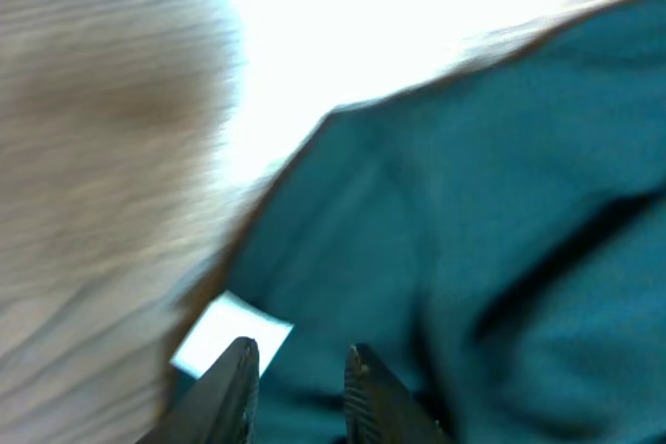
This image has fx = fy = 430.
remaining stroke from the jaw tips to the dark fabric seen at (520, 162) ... 87 mm
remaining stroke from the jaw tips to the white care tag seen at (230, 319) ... 53 mm
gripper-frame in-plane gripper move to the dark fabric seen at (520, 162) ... 85 mm to the right, 14 mm up
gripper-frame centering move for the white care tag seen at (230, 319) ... 26 mm to the left, 35 mm down
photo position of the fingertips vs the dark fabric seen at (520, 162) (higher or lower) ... lower
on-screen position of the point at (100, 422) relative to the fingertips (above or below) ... below
